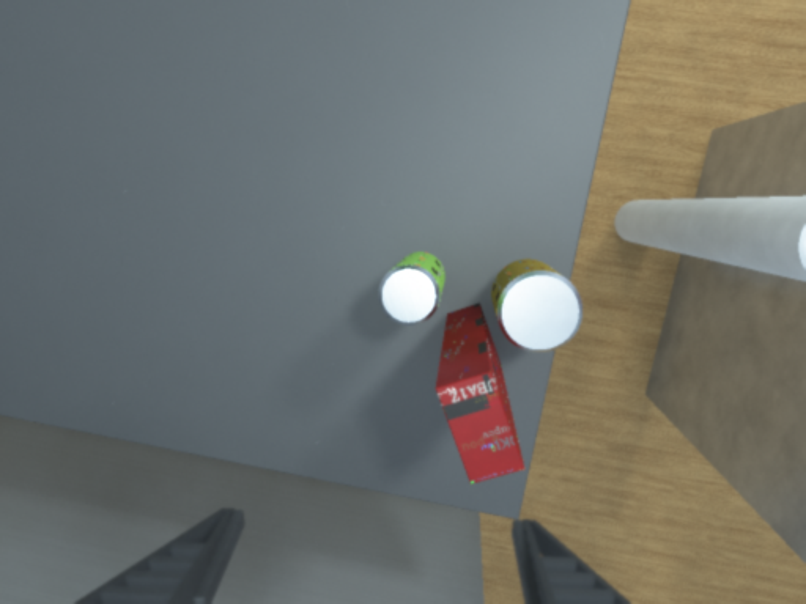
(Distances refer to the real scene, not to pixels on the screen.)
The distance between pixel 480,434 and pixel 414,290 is 147 millimeters.
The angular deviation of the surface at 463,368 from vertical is 0 deg.
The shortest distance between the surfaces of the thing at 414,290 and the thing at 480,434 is 24 millimeters.
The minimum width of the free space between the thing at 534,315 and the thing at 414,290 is 51 millimeters.
